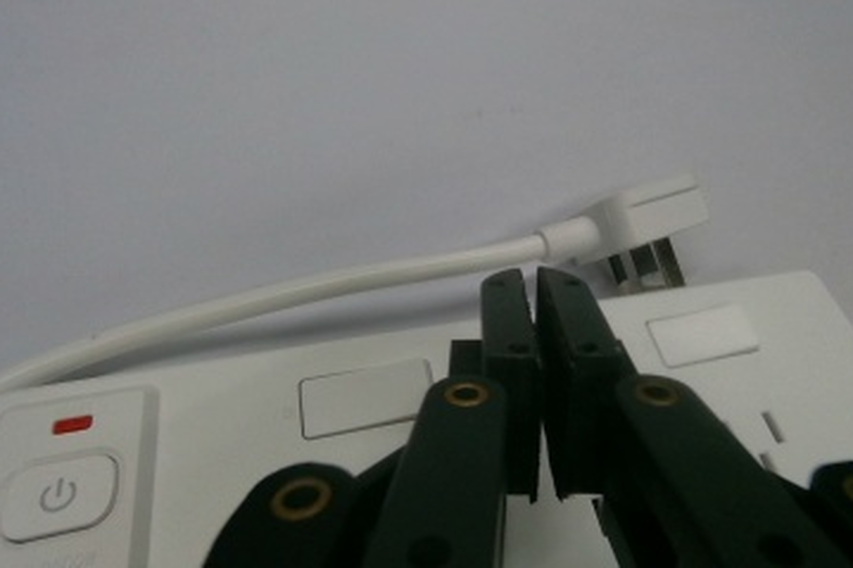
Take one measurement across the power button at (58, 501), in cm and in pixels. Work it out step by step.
Actual size ≈ 1.3 cm
Opposite edges: (51, 465), (65, 530)
Size in the image = √((65 - 51)² + (530 - 465)²) = 66 px
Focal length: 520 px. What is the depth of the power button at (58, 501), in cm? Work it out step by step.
Depth = focal length × actual size / size in the image = 520 × 1.3 / 66 = 10.2 cm
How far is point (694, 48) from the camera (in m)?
0.261
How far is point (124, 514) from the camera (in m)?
0.097
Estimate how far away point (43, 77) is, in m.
0.190
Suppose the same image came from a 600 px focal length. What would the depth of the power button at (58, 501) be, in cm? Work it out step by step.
Depth = focal length × actual size / size in the image = 600 × 1.3 / 66 = 11.8 cm
